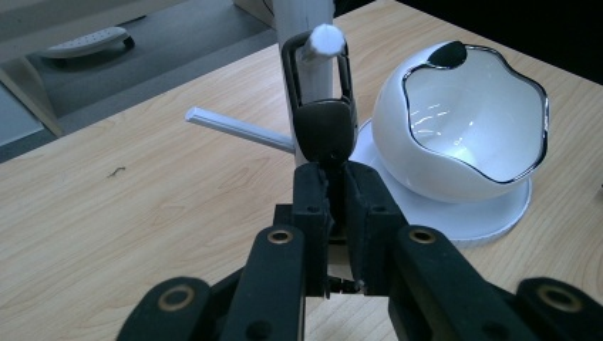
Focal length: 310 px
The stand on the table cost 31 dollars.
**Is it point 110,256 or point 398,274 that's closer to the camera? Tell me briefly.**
Checking point 110,256 against point 398,274, the one with less depth is point 398,274.

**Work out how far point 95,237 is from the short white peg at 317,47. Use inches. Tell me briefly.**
A string stretched from point 95,237 to the short white peg at 317,47 would measure 11.7 inches.

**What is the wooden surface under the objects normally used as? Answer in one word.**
table

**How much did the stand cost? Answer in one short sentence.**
The stand cost 31 dollars.

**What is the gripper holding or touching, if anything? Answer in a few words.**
a black object with a looped end

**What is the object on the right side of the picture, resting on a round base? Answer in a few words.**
a white bowl with a wavy rim

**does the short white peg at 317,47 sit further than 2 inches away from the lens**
Yep.

